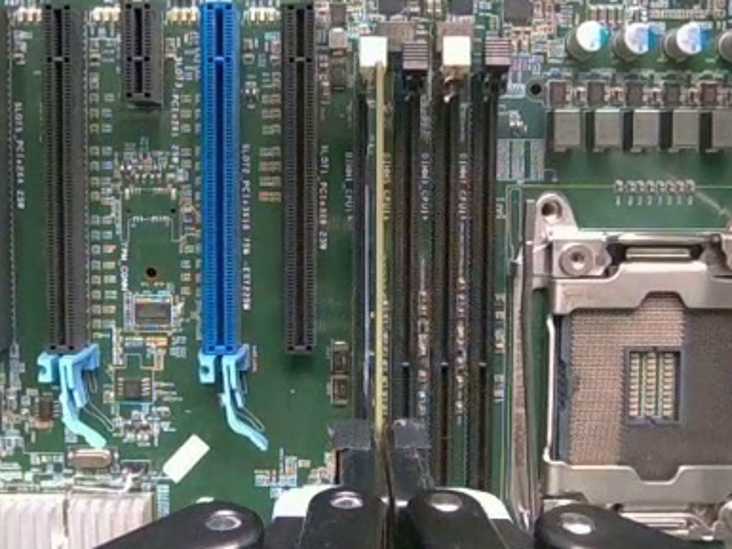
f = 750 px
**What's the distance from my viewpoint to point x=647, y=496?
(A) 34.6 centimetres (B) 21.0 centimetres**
B

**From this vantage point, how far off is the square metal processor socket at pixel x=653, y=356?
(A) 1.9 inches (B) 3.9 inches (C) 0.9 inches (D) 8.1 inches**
D

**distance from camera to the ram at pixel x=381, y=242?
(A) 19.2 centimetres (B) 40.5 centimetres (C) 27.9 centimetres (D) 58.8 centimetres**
A

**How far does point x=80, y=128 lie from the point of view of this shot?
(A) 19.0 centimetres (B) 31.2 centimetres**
A

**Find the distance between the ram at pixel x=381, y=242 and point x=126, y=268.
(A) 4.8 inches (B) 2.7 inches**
B

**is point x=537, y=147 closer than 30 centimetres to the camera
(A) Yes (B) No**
A

